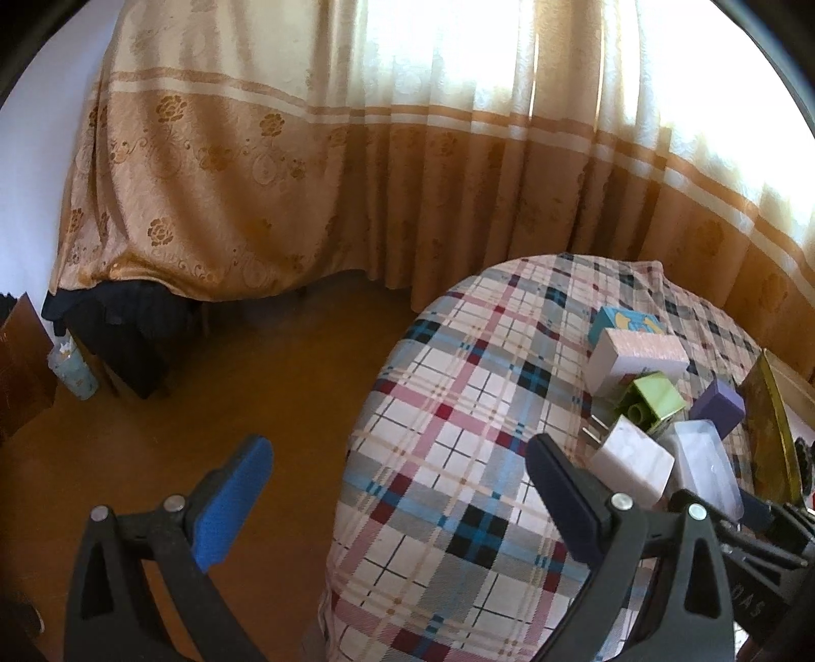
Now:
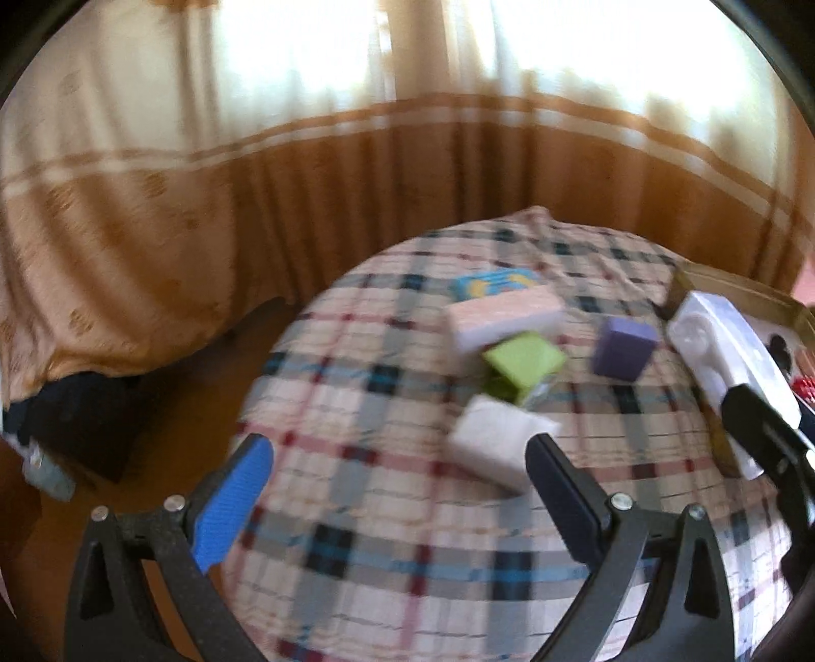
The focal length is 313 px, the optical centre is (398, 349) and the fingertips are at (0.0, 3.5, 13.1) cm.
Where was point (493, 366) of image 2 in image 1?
[639, 394]
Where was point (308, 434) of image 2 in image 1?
[464, 412]
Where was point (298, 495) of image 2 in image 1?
[451, 473]
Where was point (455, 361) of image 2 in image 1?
[597, 381]
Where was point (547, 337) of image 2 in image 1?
[672, 382]
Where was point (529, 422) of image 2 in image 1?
[658, 452]
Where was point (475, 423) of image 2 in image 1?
[619, 440]
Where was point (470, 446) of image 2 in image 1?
[617, 460]
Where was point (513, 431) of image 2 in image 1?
[647, 455]
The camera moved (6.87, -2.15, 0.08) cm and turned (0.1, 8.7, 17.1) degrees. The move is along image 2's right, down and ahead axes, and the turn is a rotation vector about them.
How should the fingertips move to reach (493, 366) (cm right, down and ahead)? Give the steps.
In image 1: (639, 394)
Lens distortion: too large to triangulate
Depth by eye ≈ 16.8 cm
Right of the camera ≈ 5.3 cm
Down from the camera ≈ 1.0 cm
Offset = (right, down, depth) - fingertips = (5.3, 1.0, 16.8) - (0.0, 3.5, 13.1) = (5.3, -2.5, 3.7) cm
Is that point where the fingertips would close? no
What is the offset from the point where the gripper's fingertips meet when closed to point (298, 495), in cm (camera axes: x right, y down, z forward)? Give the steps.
In image 1: (451, 473)
Lens distortion: too large to triangulate
Depth by eye ≈ 13.6 cm
Right of the camera ≈ -4.9 cm
Down from the camera ≈ 7.2 cm
Offset = (right, down, depth) - fingertips = (-4.9, 7.2, 13.6) - (0.0, 3.5, 13.1) = (-4.9, 3.7, 0.5) cm
Is that point where the fingertips would close? no
